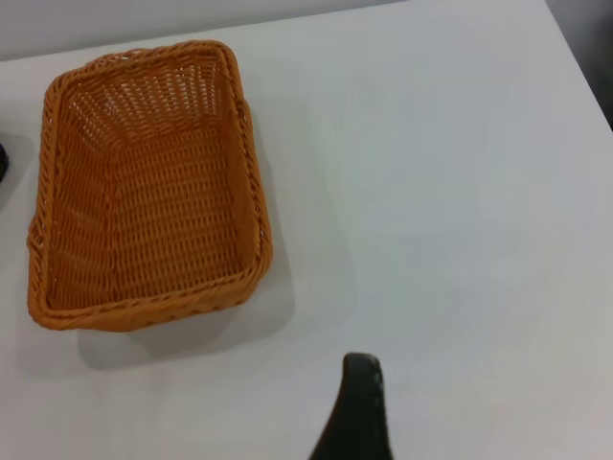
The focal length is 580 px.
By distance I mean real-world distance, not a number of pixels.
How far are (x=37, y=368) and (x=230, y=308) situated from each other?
0.18 m

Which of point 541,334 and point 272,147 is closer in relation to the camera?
point 541,334

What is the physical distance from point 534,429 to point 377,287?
168 millimetres

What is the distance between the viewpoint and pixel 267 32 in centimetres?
73.6

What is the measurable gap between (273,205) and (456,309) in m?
0.21

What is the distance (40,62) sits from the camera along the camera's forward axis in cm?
75.4

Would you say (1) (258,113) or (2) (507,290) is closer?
(2) (507,290)

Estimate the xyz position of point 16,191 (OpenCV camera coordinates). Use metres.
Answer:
(-0.310, -0.048, 0.641)

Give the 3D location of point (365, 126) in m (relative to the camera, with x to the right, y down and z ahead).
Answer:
(0.069, -0.118, 0.632)

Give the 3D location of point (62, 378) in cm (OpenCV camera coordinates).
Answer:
(-21.1, 12.6, 51.9)

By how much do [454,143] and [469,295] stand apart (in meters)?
0.17

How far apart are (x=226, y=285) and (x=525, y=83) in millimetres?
408

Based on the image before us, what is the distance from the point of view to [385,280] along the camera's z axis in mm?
531

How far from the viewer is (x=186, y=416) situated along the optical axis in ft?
1.60

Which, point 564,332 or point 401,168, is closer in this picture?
point 564,332

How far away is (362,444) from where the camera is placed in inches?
3.70

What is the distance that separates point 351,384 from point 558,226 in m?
0.48

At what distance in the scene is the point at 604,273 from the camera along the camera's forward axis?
0.51 m

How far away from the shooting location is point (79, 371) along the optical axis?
52.1 cm

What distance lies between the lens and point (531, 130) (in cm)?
60.1

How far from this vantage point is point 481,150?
0.60 m
